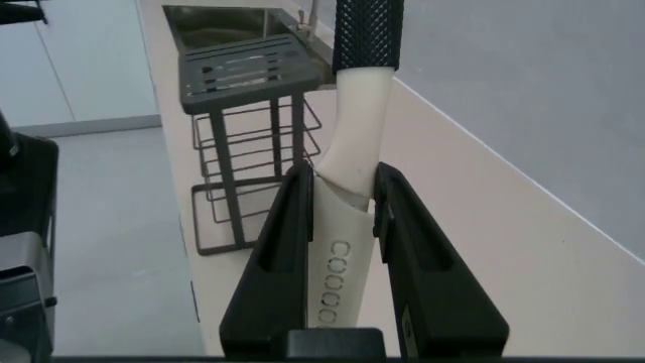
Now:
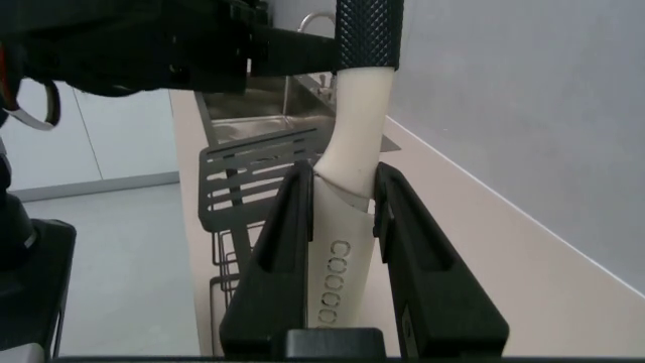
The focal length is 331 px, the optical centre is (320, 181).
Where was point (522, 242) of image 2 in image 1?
[475, 165]
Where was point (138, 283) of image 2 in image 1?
[120, 221]
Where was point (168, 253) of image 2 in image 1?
[148, 194]
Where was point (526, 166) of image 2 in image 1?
[488, 101]
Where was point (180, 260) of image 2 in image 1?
[161, 200]
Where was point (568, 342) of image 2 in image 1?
[501, 239]
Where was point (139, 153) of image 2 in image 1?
[113, 94]
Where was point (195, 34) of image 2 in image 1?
out of view
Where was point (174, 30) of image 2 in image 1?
out of view
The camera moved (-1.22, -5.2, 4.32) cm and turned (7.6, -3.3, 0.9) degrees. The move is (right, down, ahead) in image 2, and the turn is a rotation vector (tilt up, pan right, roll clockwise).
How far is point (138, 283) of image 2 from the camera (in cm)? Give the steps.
Match in image 1: (120, 221)
Lens distortion: small
With the camera's turn undone = (120, 221) rotated by (-7.6, 3.3, -0.9) degrees = (142, 267)
Shift in y = 267 - 283 = -16 px
Pixels from centre = 267 - 181 = 86 px
Depth = (focal length * move down - pixels from centre * move ahead) / shift = (331 * (-5.2) - 86 * 4.32) / (-16) = (-1721.2 - 371.52) / (-16) = -2092.72 / (-16) = 130.8 cm
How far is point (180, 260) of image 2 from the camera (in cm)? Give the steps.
Match in image 1: (161, 200)
Lens distortion: small
With the camera's turn undone = (161, 200) rotated by (-7.6, 3.3, -0.9) degrees = (182, 246)
Shift in y = 246 - 260 = -14 px
Pixels from centre = 246 - 181 = 65 px
Depth = (focal length * move down - pixels from centre * move ahead) / shift = (331 * (-5.2) - 65 * 4.32) / (-14) = (-1721.2 - 280.8) / (-14) = -2002 / (-14) = 143.0 cm
